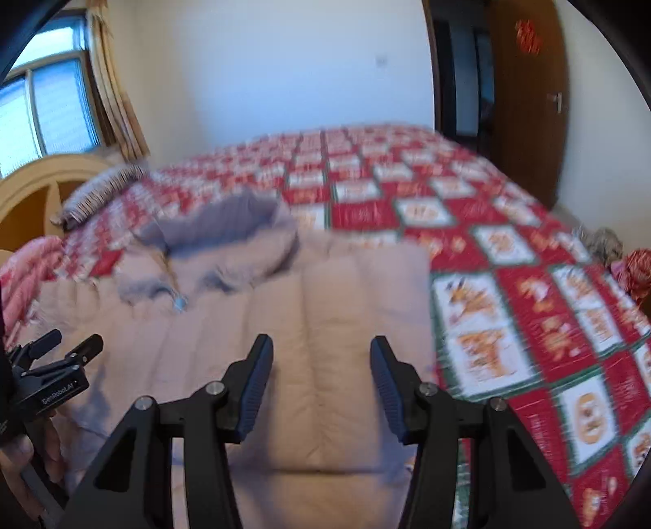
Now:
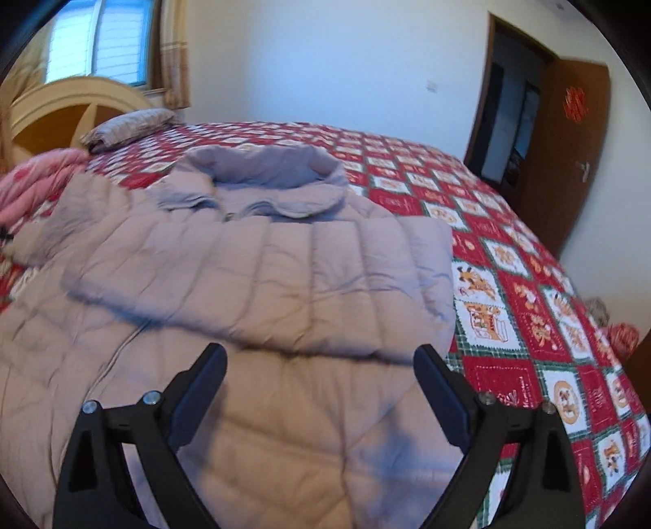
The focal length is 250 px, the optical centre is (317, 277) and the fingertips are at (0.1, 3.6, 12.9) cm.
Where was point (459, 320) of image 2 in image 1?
[452, 366]
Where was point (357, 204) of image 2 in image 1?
[314, 239]
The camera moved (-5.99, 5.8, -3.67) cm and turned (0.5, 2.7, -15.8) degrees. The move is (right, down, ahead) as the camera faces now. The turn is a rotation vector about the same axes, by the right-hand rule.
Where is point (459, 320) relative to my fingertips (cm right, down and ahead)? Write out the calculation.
In image 1: (452, 366)
Lens distortion: too large to triangulate
Depth ~ 20.6 cm
Right of the camera ~ 13.4 cm
Down from the camera ~ 4.1 cm
Offset = (right, down, depth) - fingertips = (13.4, 4.1, 20.6) - (0.1, 3.6, 12.9) = (13.3, 0.5, 7.7) cm
Between the fingers? no
